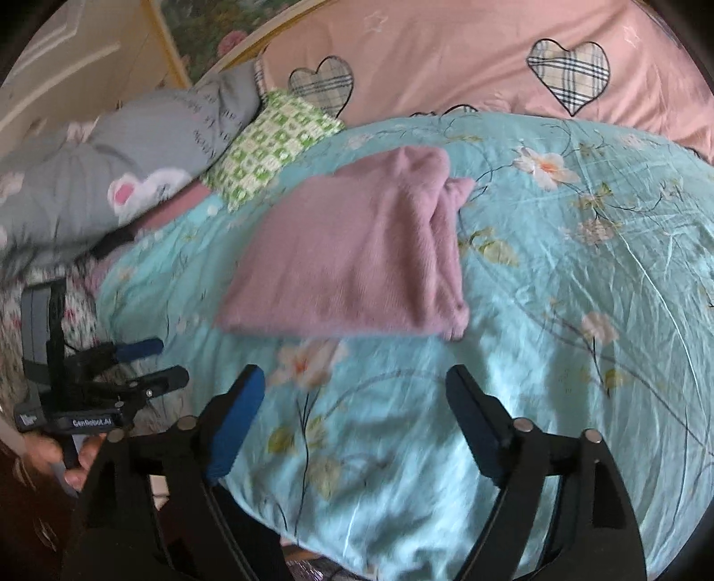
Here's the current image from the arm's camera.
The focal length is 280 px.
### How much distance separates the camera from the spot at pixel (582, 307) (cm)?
16.2

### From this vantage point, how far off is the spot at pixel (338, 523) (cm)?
12.8

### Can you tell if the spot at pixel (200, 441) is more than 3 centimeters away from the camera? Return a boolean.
True

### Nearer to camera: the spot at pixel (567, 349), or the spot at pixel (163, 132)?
spot at pixel (567, 349)

